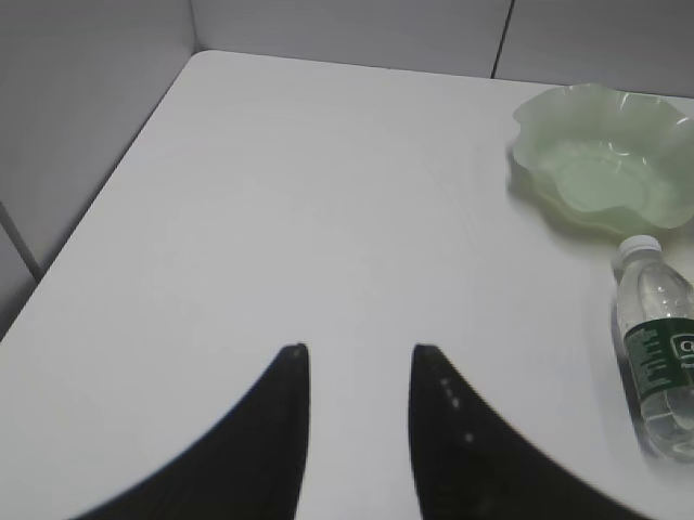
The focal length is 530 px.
Can you tell how far point (449, 248) is from the camera?
(A) 48 cm
(B) 26 cm
(A)

Estimate the distance from the camera to the bare desk at pixel (283, 217).
(A) 6 cm
(B) 24 cm
(C) 12 cm
(D) 50 cm
(D)

please estimate depth for point (166, 237)
(A) 47 cm
(B) 90 cm
(A)

i need the depth for point (407, 168)
(A) 56 cm
(B) 81 cm
(A)

